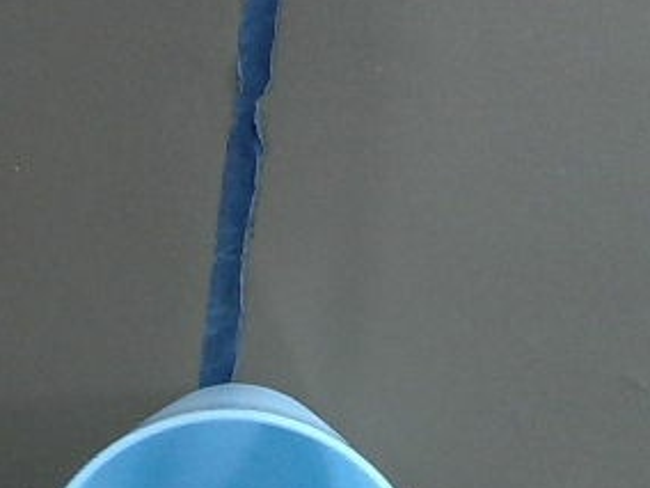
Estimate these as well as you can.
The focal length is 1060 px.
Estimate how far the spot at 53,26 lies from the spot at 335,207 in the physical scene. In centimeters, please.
8.8cm
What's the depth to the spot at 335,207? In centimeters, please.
27.7cm
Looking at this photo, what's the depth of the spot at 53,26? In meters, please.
0.270m
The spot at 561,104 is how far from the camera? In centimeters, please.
27.9cm
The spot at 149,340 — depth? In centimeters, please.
27.7cm
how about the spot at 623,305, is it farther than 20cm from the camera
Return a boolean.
True
